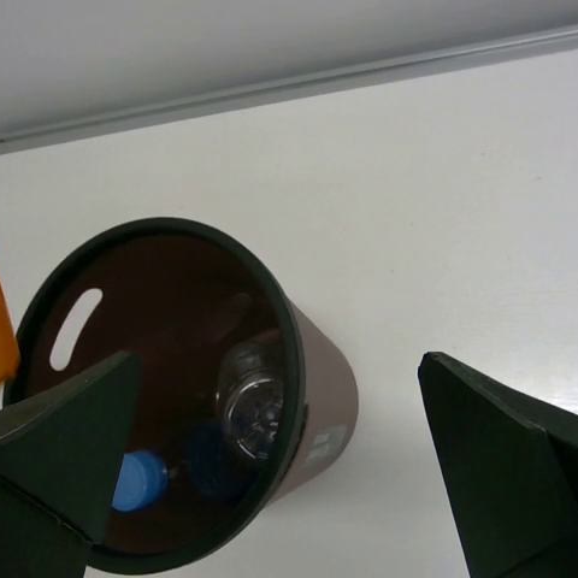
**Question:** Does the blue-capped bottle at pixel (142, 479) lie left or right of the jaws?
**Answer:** left

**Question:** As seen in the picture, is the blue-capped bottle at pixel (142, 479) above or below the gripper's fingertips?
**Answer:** below

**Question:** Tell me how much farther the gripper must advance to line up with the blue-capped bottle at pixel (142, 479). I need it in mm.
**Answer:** 17

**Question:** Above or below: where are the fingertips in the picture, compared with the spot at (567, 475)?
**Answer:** above

